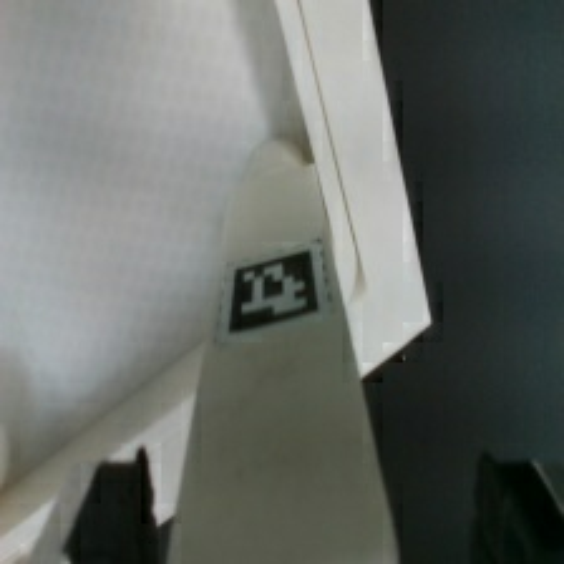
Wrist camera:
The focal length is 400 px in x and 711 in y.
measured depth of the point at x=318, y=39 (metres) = 0.135
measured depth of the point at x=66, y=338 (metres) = 0.185
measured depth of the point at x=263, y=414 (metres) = 0.071
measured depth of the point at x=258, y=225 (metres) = 0.122
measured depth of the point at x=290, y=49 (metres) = 0.135
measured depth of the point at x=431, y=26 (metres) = 0.161
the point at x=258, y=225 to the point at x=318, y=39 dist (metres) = 0.043
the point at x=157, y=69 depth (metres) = 0.160
